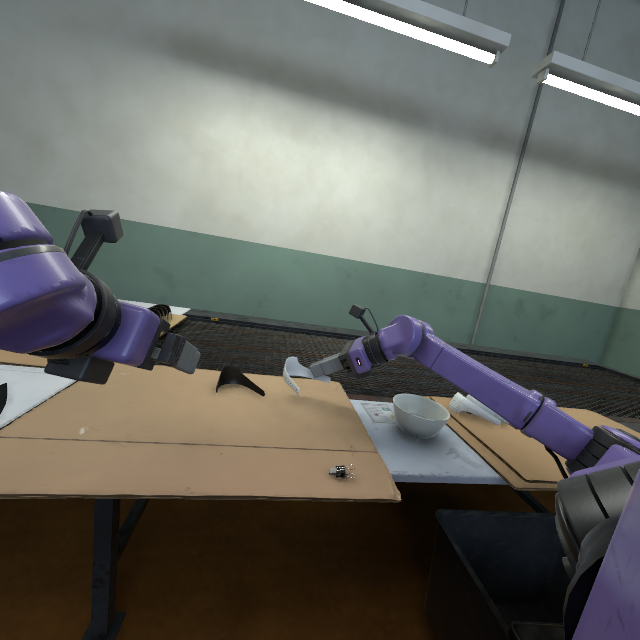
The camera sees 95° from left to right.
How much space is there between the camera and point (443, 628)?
839 mm

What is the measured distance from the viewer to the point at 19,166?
1299mm

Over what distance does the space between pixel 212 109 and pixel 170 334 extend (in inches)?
60.26

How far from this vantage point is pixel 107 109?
1.31 meters

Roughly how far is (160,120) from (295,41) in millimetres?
736

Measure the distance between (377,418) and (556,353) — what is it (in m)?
2.03

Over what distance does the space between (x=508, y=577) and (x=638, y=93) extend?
1.86m

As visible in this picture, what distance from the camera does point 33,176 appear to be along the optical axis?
131.4cm

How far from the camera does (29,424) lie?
413 millimetres

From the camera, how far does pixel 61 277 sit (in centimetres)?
16.0

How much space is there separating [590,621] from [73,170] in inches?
75.37

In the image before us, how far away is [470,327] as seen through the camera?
6.027 ft

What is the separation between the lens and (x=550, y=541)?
3.264ft

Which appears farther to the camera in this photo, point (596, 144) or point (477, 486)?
point (596, 144)

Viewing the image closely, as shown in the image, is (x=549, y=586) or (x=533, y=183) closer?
(x=549, y=586)

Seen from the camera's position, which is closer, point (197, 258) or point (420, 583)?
point (420, 583)

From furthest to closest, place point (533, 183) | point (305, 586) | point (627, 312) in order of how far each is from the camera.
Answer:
point (627, 312) > point (533, 183) > point (305, 586)

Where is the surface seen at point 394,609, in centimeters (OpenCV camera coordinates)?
(24.0, 93.1, 93.6)

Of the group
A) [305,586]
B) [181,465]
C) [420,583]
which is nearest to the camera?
[181,465]

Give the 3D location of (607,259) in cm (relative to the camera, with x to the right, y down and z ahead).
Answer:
(188.0, -39.6, 190.4)

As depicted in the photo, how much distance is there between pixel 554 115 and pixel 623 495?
226.5 centimetres

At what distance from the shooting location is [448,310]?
1.79m

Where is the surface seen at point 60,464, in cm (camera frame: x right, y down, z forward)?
(-31.5, 17.5, 35.3)
